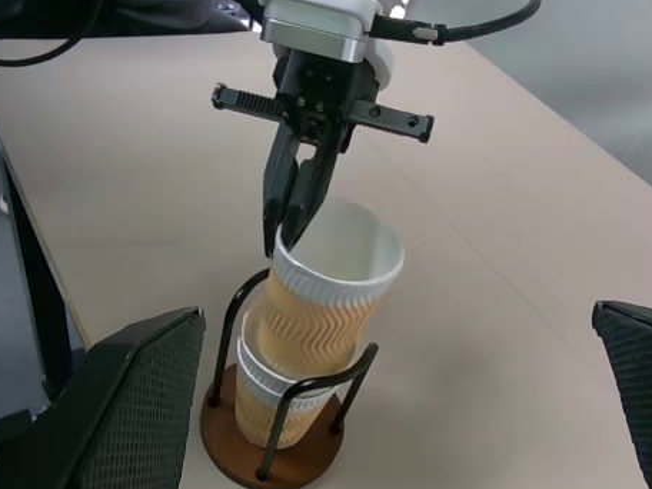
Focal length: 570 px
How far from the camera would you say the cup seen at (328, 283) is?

27.3 centimetres

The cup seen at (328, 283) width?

5.8 centimetres

